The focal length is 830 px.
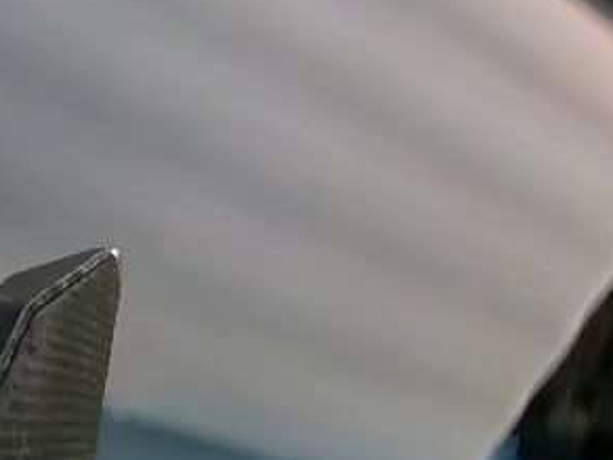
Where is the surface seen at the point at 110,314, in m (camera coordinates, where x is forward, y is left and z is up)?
(0.099, 0.024, -0.010)

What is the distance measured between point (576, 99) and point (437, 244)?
0.156 meters

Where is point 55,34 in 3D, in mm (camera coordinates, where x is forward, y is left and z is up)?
(484, 151, 118)

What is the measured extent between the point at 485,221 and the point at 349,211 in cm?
12.3

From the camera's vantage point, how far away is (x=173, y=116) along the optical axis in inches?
20.81

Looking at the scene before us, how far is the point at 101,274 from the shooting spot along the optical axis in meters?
0.096

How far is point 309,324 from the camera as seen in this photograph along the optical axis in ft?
2.081

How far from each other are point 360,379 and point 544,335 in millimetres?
179

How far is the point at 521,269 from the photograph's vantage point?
69.3 cm

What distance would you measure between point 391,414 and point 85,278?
2.111ft

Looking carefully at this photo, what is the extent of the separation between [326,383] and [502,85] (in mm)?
270

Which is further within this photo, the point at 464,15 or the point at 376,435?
the point at 376,435

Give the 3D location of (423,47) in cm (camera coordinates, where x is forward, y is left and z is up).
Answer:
(57.5, -8.2, 12.9)

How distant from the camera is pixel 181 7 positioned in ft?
1.657

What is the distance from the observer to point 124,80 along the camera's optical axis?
50.9 cm

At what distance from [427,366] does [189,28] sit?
0.352 m

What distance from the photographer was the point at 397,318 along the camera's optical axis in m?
0.665

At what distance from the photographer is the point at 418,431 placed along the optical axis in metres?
0.729

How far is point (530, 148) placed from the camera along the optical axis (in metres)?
0.643
